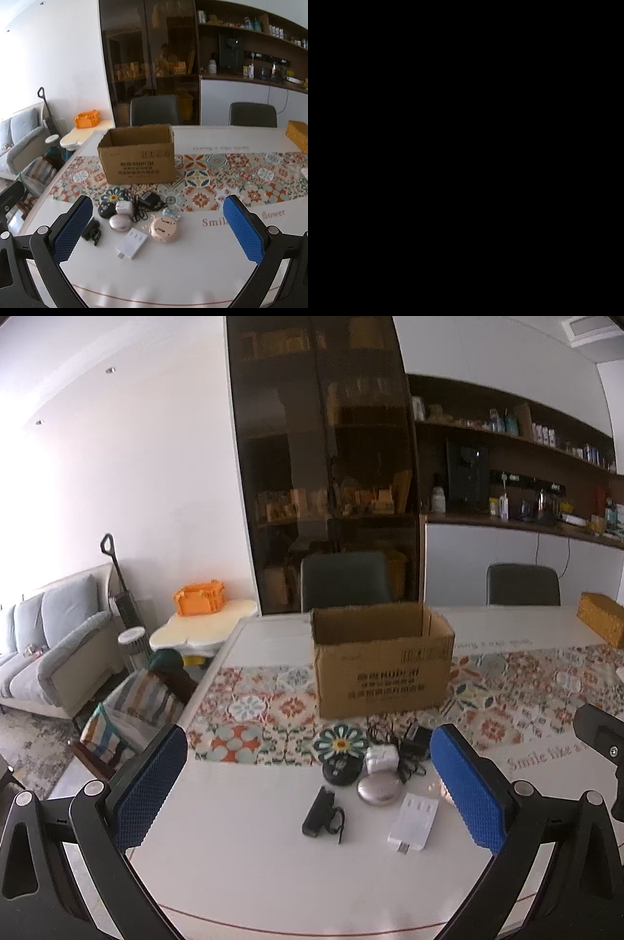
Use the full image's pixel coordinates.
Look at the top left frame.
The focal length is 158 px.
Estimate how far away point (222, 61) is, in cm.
131.7
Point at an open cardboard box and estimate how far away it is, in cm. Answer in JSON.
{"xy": [139, 153], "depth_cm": 45.3}
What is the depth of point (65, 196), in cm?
49.3
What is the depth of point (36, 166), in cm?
58.0
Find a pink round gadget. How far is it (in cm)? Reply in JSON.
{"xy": [164, 230], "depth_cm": 33.9}
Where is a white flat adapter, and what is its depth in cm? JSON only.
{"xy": [132, 243], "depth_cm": 33.0}
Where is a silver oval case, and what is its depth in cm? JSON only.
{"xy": [119, 223], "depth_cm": 37.0}
